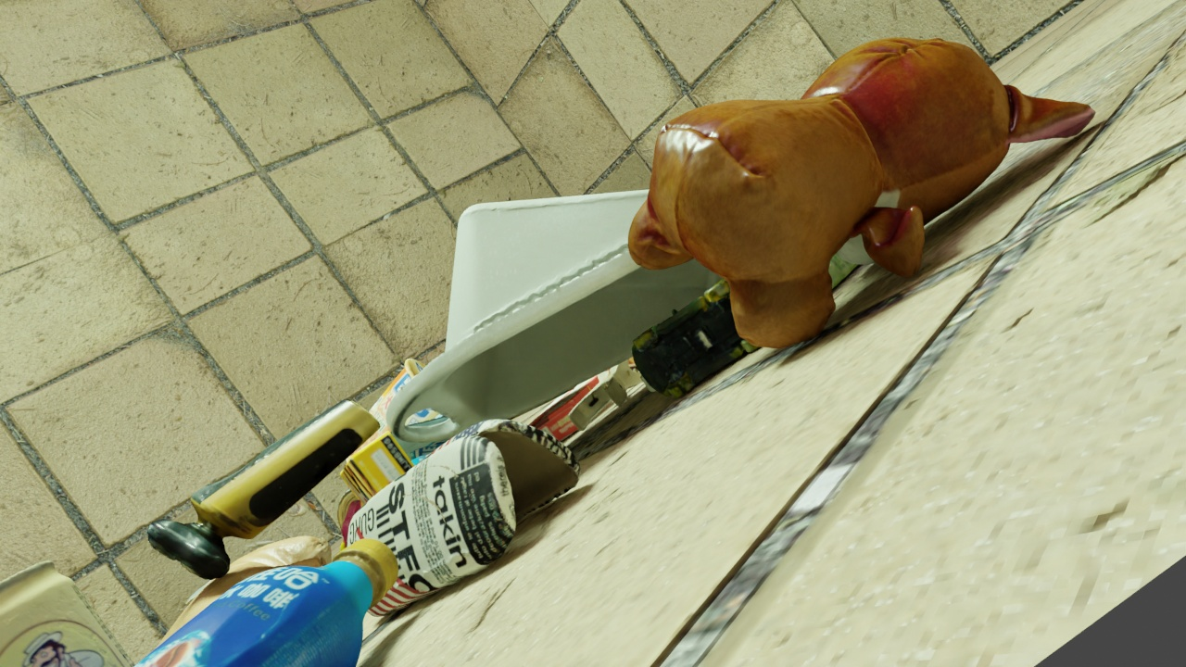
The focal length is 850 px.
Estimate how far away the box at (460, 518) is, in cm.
45.7
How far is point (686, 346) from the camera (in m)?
0.466
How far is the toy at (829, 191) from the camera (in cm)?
41.2
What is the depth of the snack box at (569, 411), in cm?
78.6
